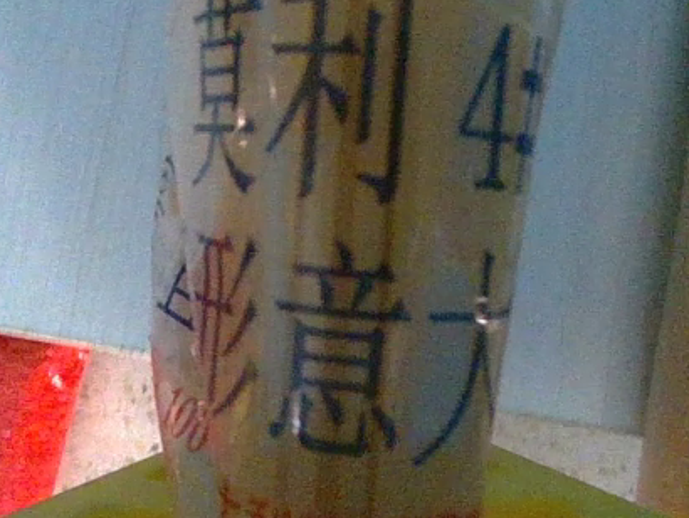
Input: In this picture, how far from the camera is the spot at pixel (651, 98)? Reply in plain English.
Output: 14.3 centimeters.
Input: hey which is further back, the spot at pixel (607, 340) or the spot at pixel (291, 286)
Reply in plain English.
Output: It would be the spot at pixel (607, 340).
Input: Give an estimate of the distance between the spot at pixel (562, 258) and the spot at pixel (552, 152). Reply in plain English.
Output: The distance is about 2.3 centimeters.
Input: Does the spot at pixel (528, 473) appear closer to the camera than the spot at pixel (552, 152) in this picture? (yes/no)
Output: Yes.
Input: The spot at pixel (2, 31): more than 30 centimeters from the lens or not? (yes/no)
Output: No.
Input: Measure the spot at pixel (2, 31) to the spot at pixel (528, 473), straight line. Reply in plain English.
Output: Best guess: 13.3 centimeters.
